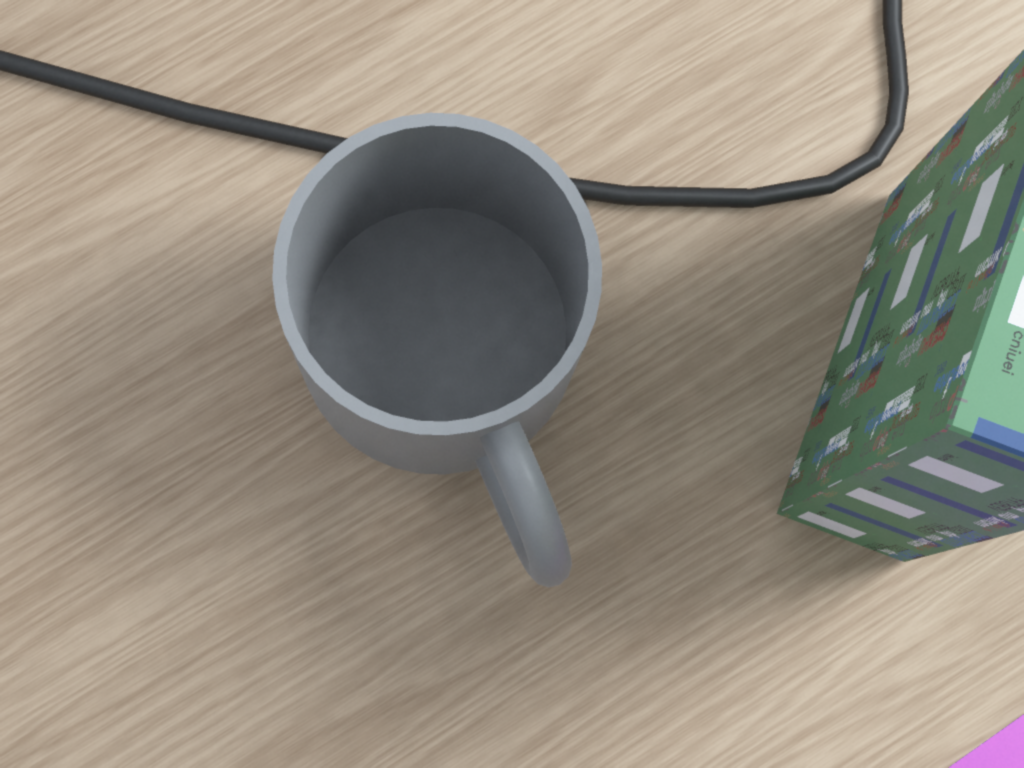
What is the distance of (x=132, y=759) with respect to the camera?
0.49m

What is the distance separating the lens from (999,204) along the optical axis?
0.36 metres

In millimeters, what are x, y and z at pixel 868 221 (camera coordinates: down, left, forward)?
(-43, -95, 517)

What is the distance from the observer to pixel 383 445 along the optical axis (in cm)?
46.1

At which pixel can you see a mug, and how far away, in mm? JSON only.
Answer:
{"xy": [444, 306], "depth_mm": 505}

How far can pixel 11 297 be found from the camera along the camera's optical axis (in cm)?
50.5

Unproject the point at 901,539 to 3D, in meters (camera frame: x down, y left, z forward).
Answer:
(0.038, -0.094, 0.469)

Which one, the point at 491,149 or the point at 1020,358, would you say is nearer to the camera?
the point at 1020,358

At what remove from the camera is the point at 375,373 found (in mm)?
501

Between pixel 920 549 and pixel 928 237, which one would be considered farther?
pixel 920 549

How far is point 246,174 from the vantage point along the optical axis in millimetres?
512

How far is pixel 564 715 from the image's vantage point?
1.620ft

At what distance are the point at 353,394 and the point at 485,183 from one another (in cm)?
6.7

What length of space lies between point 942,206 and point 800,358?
0.305ft

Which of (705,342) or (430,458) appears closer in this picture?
(430,458)

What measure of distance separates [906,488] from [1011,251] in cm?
7.7

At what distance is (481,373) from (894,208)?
0.12m

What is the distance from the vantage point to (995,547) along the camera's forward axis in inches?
19.86
